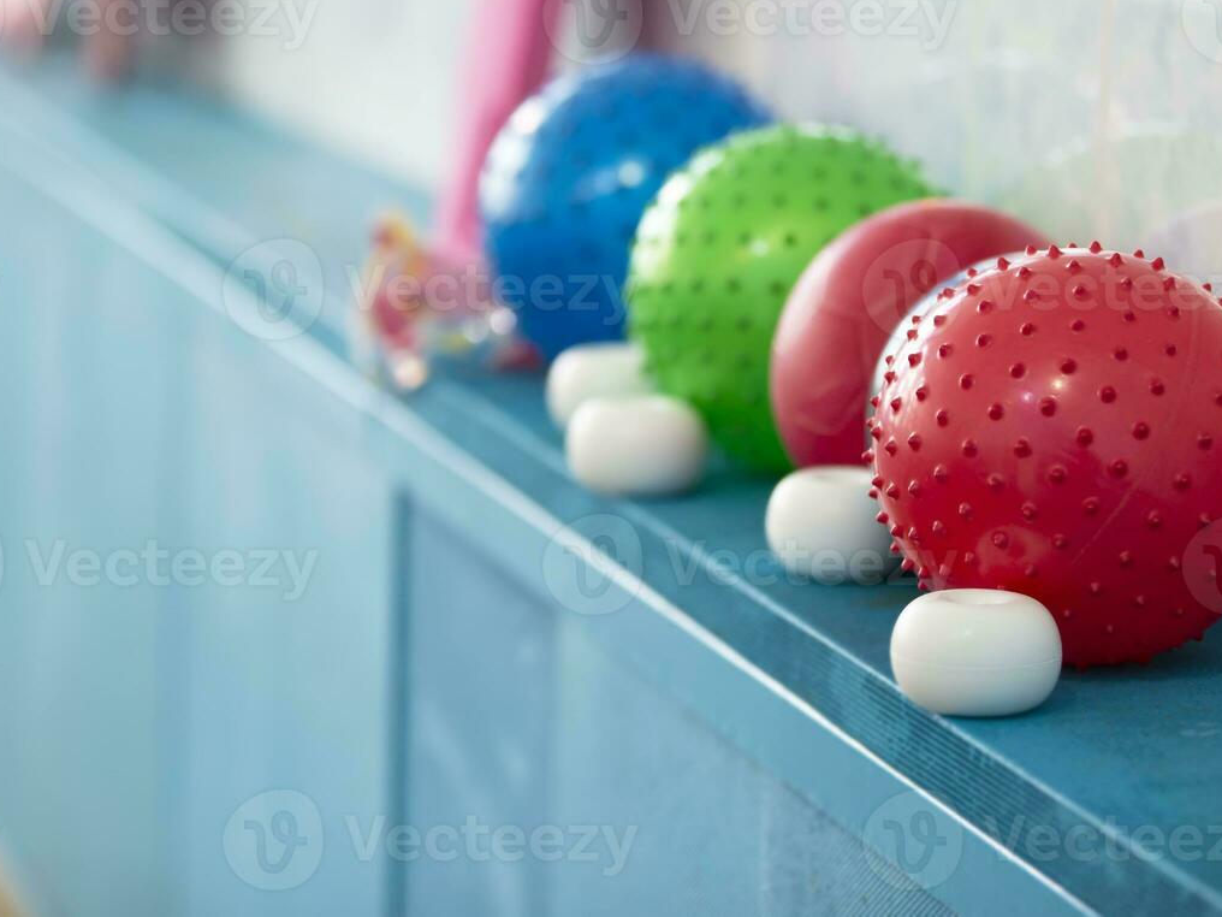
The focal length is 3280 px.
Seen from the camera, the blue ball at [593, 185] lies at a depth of 1.75 m.
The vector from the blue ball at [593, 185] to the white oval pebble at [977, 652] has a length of 0.48 m.
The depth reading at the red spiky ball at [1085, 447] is 1.34 m.
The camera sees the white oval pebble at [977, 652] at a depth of 1.36 m.
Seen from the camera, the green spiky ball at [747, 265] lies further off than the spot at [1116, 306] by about 0.24 m.
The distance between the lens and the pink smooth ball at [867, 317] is 1.51 m.
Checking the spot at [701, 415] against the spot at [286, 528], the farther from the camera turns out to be the spot at [286, 528].
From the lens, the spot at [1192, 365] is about 1.36 m away.
